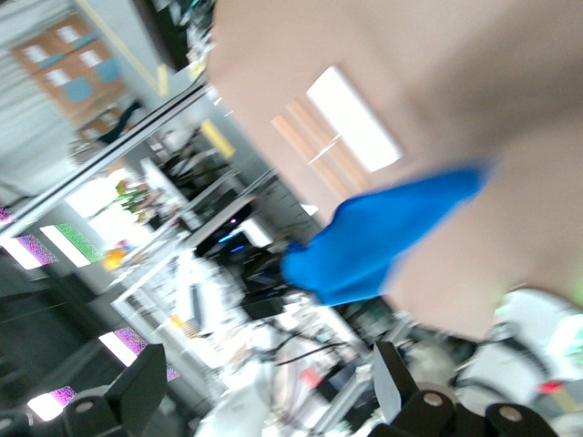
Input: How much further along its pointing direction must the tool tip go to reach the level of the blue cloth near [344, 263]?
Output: 24 centimetres
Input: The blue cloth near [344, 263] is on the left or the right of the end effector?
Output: right
